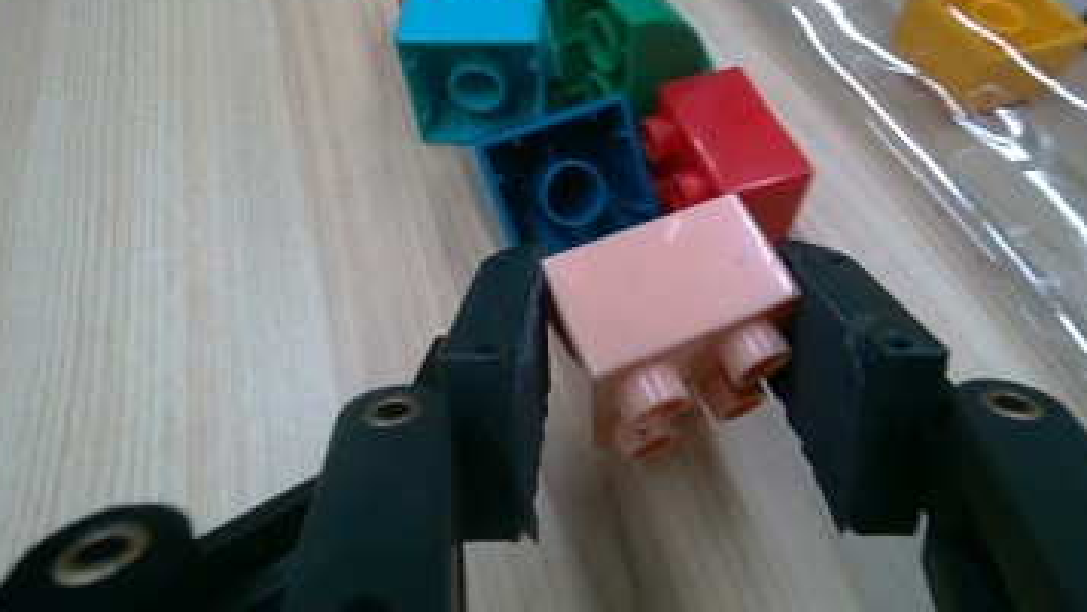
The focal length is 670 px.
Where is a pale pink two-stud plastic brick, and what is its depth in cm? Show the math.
Location: (674, 293)
Edges: (580, 361), (793, 286)
Span in the image = sqrt((793 - 580)**2 + (361 - 286)**2) = 226 px
Actual span ~ 2.7 cm
Depth = focal length * actual span / span in the image = 670 * 2.7 / 226 = 8.0 cm
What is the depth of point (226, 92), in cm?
17.4
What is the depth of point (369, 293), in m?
0.140
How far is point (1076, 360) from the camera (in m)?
0.135
